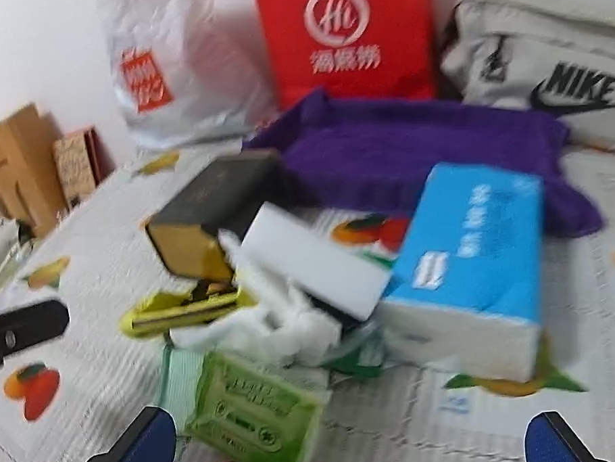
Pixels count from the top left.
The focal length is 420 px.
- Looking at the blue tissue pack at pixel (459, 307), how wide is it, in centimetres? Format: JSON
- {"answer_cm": 8.3}
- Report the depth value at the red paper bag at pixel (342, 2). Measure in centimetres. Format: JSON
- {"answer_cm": 44.1}
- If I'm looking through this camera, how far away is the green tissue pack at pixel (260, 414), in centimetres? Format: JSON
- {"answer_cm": 19.4}
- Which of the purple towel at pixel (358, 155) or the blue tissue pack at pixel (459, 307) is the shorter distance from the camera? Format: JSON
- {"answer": "blue tissue pack"}
